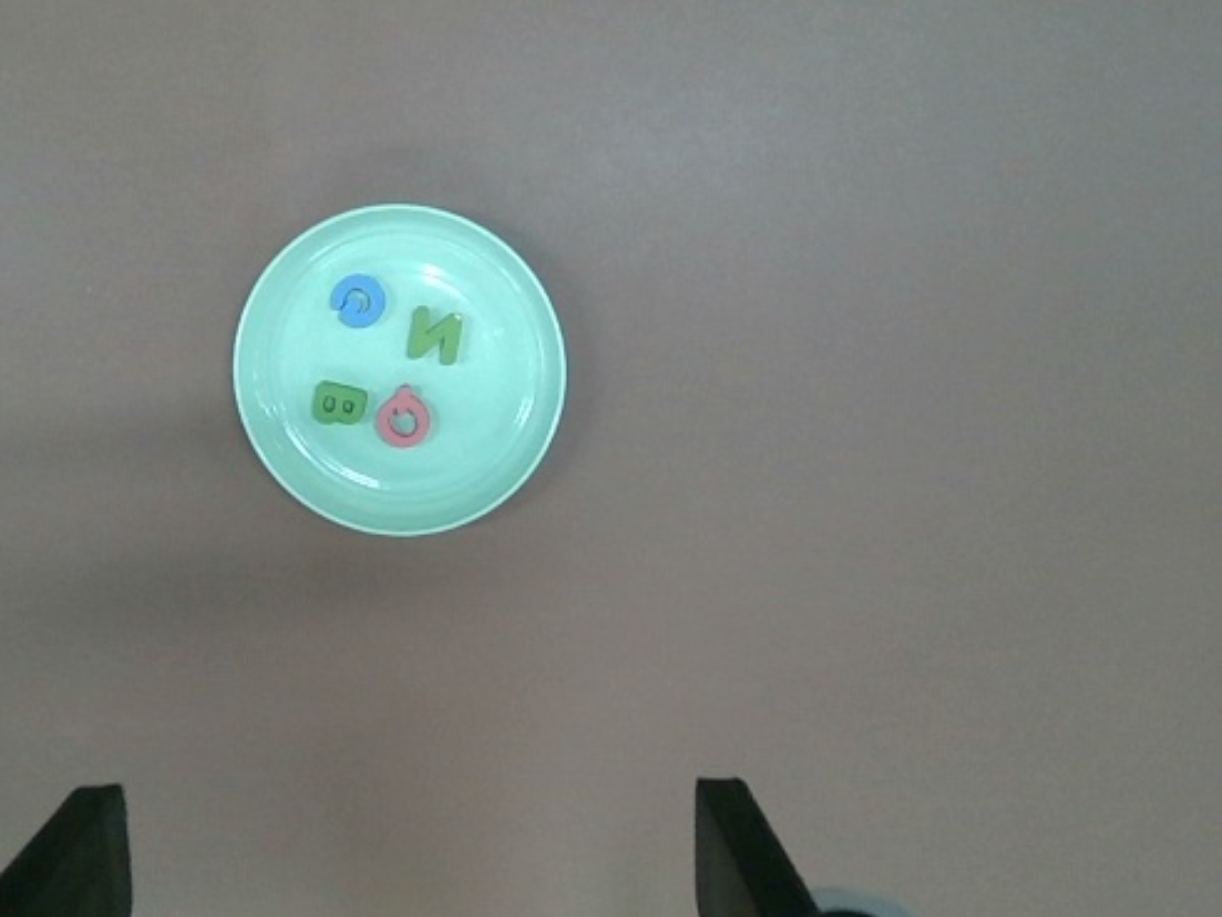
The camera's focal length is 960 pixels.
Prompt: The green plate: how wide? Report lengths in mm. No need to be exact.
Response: Around 197 mm

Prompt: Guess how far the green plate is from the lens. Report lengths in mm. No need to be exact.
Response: Around 593 mm

